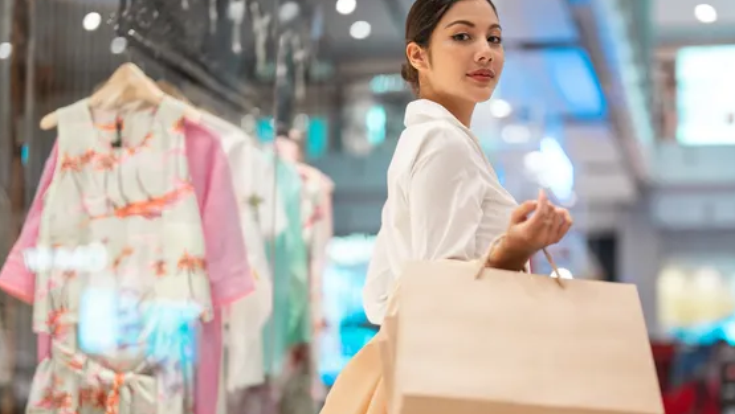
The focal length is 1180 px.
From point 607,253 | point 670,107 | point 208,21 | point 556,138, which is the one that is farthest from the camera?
point 607,253

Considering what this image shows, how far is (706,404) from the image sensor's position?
786 centimetres

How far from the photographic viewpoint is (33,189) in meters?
2.46

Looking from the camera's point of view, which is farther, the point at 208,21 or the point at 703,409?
the point at 703,409

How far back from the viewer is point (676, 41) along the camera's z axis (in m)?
7.66

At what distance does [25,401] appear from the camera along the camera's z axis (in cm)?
244

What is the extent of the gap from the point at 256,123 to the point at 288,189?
53 cm

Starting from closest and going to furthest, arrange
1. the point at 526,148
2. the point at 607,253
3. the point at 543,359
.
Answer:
the point at 543,359 → the point at 526,148 → the point at 607,253

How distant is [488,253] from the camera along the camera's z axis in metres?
1.52

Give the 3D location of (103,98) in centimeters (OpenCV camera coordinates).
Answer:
(-57, -23, 255)

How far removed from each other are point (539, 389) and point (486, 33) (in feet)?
2.11

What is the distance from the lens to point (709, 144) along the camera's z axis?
12235 mm

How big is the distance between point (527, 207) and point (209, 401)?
4.82ft

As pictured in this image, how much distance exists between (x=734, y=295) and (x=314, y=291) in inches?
460

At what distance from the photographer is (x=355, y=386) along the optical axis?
169cm

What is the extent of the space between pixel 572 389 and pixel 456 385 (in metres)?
0.15

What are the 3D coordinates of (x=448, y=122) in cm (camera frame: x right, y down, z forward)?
(12, -13, 177)

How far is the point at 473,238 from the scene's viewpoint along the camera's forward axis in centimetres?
165

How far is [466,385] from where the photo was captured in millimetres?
1439

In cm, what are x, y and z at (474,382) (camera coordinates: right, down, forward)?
(13, 22, 145)

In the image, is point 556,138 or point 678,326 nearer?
point 556,138

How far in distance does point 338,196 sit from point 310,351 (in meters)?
0.66
